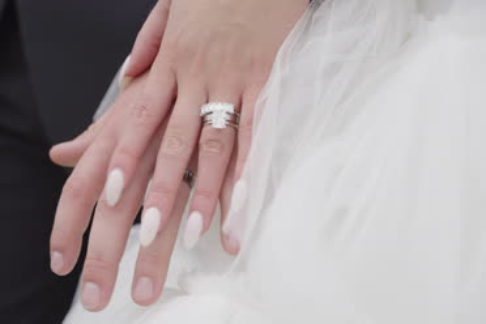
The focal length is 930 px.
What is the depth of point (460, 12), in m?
0.467
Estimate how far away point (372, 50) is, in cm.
48.0
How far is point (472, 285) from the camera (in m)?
0.397
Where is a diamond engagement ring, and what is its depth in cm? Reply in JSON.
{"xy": [220, 115], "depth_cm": 48.7}
